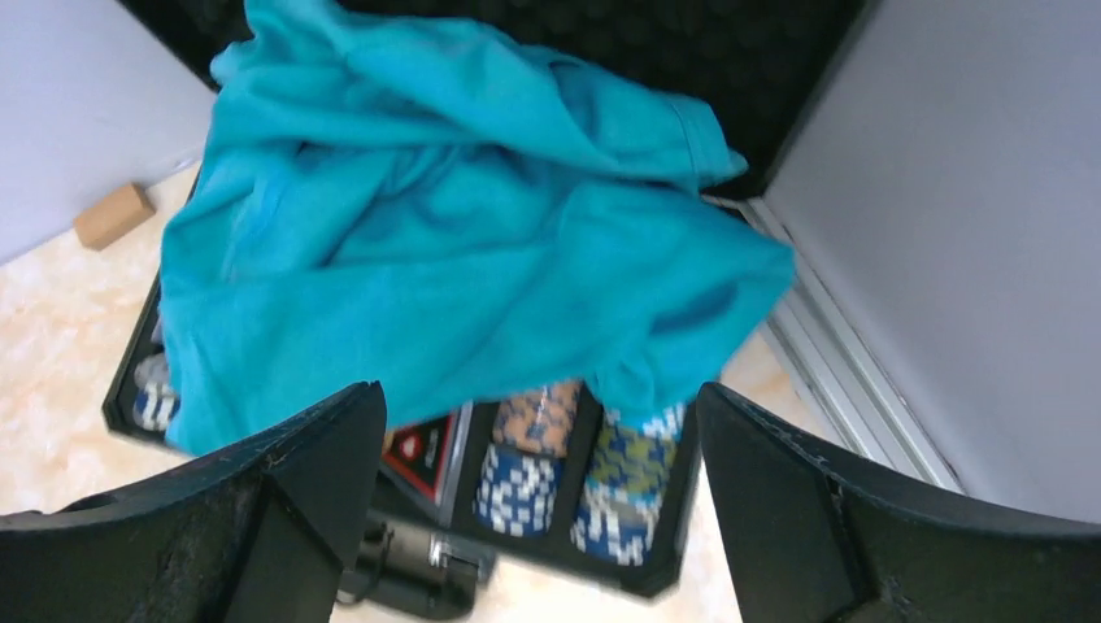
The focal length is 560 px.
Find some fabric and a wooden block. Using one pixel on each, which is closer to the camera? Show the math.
Fabric: at (445, 236), depth: about 23.8 cm
Wooden block: at (120, 213), depth: about 39.2 cm
Compare the depths: 23.8 < 39.2
Closer to the camera: fabric
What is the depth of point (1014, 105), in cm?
17.4
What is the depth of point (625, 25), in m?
0.227
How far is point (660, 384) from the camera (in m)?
0.265
